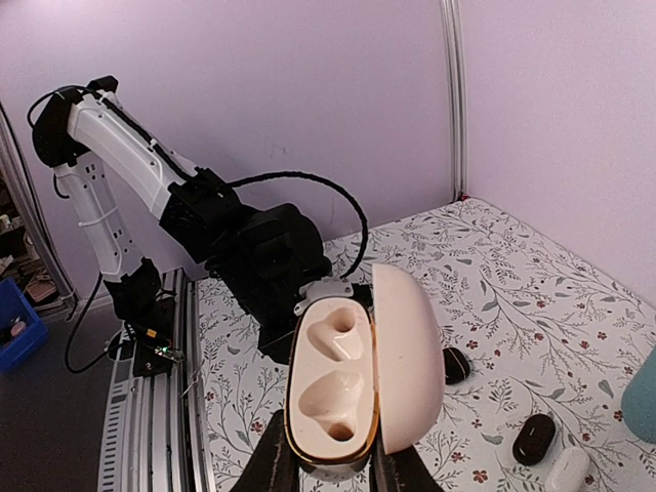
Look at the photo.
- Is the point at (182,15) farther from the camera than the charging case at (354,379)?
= yes
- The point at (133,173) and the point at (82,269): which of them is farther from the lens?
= point at (82,269)
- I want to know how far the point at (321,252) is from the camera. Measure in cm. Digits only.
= 37.2
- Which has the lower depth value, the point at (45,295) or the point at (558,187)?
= point at (558,187)
